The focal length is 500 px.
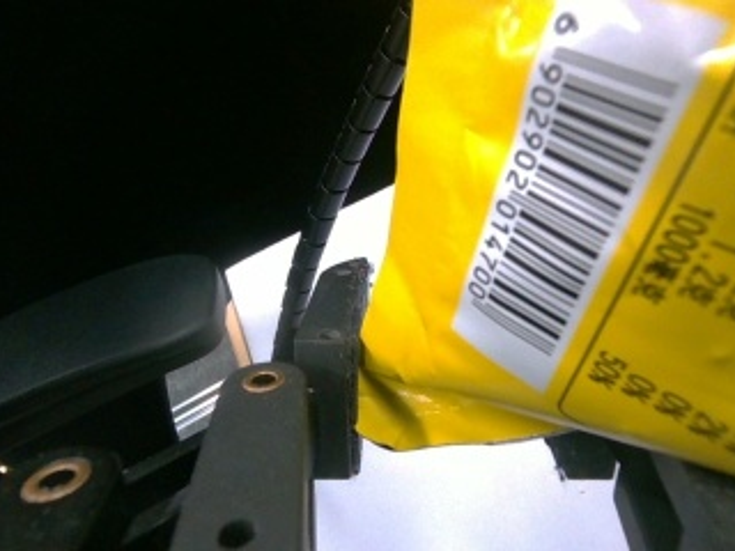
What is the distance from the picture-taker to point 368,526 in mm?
216

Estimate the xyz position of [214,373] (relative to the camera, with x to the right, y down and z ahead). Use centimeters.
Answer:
(-9.9, 6.4, 33.4)

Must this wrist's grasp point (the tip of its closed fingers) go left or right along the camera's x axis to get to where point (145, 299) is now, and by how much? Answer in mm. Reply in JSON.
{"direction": "left", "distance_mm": 136}

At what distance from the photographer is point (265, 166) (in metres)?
0.358

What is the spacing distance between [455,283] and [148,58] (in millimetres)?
298

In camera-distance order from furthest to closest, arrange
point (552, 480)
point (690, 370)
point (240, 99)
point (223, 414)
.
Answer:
1. point (240, 99)
2. point (552, 480)
3. point (223, 414)
4. point (690, 370)

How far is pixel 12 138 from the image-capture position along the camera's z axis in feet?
0.979

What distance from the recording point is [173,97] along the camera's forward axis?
1.025ft

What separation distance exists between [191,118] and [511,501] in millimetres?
284

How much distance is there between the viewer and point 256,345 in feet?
1.081

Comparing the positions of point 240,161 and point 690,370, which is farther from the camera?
point 240,161

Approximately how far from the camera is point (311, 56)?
12.77 inches

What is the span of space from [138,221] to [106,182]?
0.109ft

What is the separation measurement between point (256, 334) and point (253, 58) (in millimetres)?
175

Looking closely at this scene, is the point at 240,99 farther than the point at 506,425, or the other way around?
the point at 240,99

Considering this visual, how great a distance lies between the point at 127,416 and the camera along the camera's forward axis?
0.302 meters

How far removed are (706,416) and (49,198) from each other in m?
0.364

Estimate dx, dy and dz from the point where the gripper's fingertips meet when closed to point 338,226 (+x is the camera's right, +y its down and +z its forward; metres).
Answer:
(-0.039, -0.045, 0.285)

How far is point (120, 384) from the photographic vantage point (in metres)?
0.252

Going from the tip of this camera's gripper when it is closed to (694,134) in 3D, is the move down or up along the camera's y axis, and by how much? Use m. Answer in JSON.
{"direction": "up", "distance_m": 0.018}

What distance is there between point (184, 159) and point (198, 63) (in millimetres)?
63

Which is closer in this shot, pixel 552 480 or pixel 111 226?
pixel 552 480

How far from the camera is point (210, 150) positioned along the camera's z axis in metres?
0.340

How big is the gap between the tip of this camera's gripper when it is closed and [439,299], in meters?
0.045

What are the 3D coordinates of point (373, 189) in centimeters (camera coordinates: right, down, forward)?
(0.6, -7.2, 41.8)

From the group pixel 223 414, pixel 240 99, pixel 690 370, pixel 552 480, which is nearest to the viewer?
pixel 690 370

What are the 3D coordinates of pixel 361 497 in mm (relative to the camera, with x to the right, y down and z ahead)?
(-2, 101, 227)
